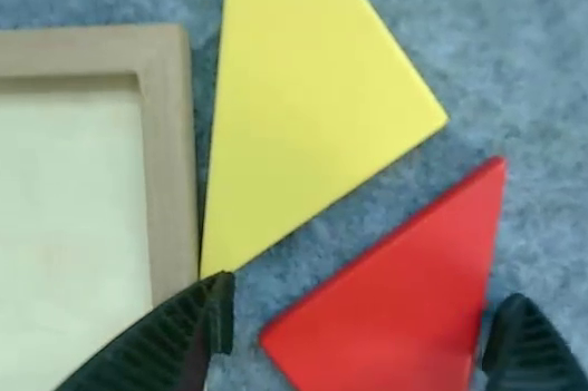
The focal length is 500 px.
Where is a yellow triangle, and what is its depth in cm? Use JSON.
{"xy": [323, 100], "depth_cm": 10.8}
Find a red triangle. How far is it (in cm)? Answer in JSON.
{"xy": [375, 348], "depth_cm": 11.7}
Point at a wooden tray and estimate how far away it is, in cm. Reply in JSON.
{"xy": [45, 226], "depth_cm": 12.7}
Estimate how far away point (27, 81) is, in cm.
12.1
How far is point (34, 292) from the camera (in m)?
0.130
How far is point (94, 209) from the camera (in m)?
0.124
